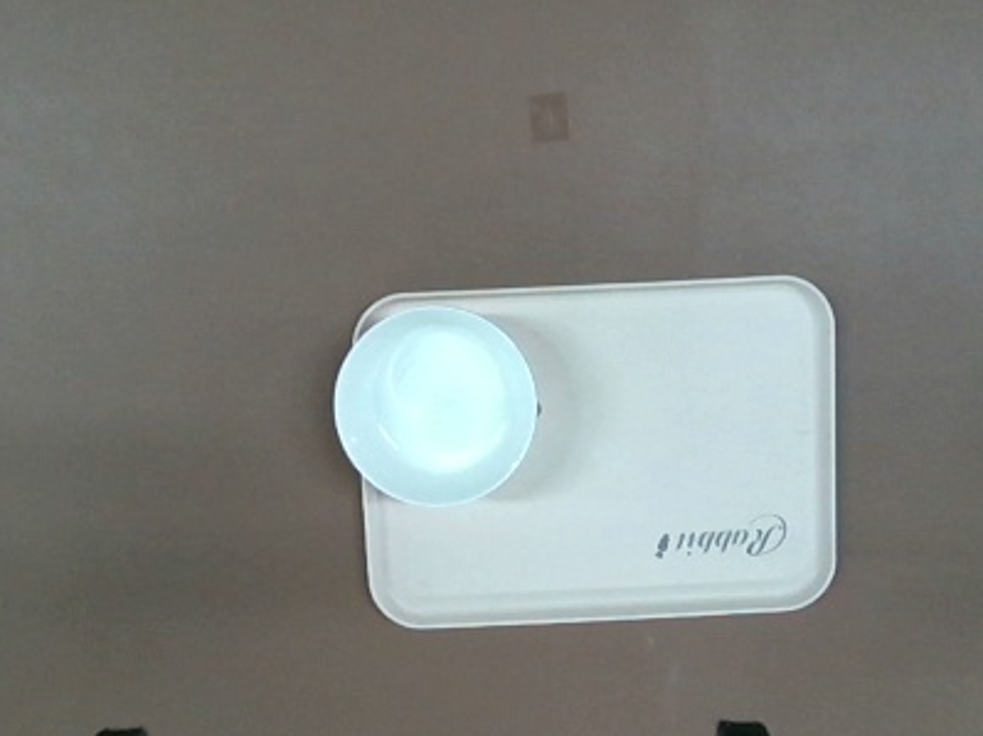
- How broad is the white bowl? Tell me briefly.
- Something like 11.9 centimeters.
- What's the camera depth reading for the white bowl? Tell me briefly.
- Around 60.0 centimeters.
